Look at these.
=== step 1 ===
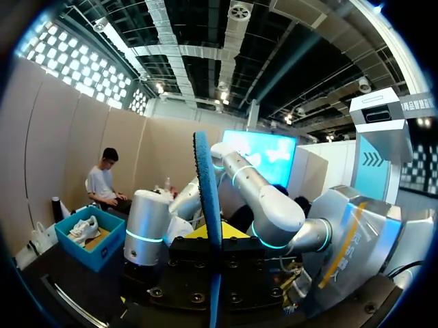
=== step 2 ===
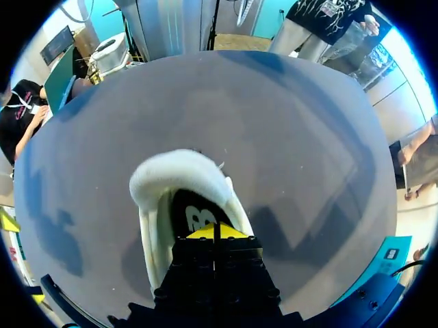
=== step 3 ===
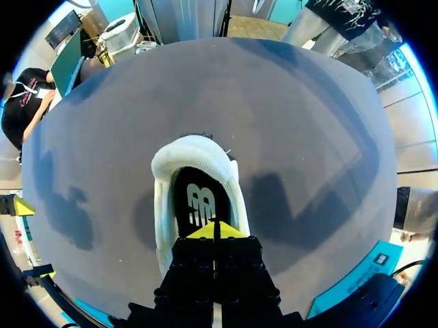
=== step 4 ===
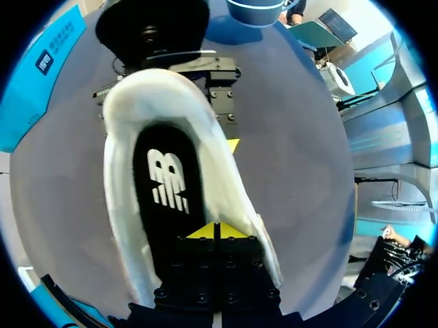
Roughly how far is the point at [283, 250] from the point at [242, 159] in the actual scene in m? 0.16 m
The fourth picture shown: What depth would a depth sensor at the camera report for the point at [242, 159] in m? 0.18 m
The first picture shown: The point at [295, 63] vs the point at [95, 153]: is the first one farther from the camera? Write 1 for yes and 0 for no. 1
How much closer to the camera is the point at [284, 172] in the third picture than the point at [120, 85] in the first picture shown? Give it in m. 4.02 m
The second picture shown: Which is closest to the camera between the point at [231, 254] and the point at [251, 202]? the point at [231, 254]
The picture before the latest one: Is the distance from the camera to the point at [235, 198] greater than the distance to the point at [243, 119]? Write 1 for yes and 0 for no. 0
